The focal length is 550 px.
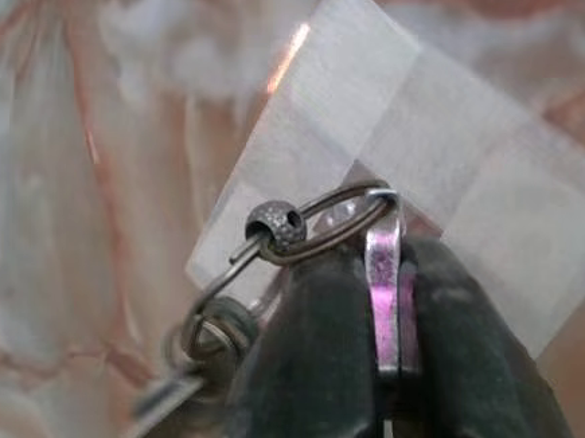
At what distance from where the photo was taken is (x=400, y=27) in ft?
0.45

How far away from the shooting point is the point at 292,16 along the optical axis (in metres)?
0.16

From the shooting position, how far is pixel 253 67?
0.17 metres

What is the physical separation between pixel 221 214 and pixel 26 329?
13.9cm

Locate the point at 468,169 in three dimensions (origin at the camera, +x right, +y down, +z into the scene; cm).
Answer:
(4.3, -1.2, 12.8)

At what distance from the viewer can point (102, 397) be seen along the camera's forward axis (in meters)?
0.23

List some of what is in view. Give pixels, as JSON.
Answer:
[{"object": "silver hook strip", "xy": [381, 302]}, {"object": "wire key ring", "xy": [304, 229]}]

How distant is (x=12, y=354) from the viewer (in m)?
0.27

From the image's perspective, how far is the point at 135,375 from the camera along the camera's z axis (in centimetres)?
21.2

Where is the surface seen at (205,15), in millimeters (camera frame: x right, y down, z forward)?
(-28, -66, 177)

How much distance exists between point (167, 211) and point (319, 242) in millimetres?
110

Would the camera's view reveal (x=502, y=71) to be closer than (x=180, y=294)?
Yes

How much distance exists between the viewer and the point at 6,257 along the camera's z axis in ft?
0.87

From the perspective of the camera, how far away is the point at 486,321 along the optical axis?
0.07 m

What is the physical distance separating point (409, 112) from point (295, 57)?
4.0 centimetres

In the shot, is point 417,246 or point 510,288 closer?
point 417,246

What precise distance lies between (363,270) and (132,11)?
153 mm

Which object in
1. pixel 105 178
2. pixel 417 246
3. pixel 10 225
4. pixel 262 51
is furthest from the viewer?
pixel 10 225
